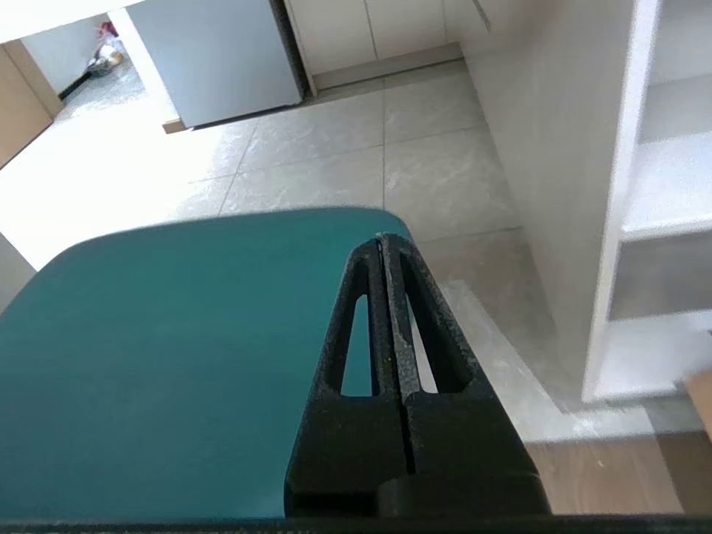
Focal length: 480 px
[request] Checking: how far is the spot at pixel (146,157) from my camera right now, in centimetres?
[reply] 217.3 centimetres
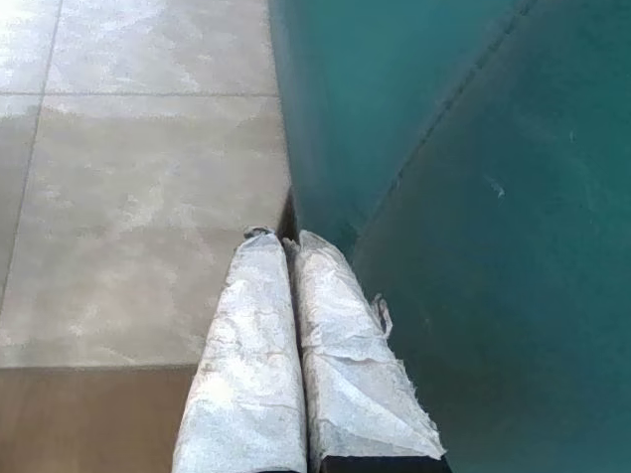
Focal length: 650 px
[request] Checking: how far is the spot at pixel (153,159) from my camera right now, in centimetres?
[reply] 110.3 centimetres
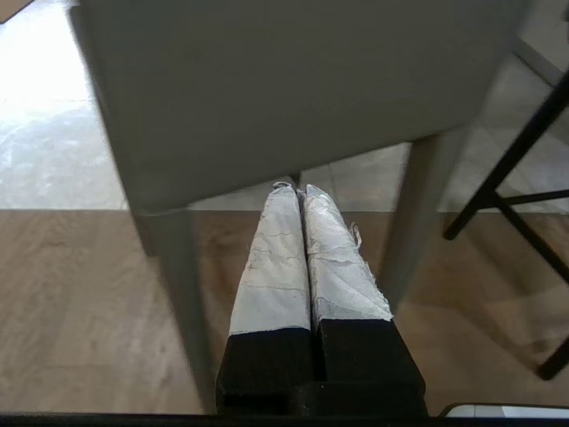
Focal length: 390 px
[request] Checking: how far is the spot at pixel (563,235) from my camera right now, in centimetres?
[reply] 105.3 centimetres
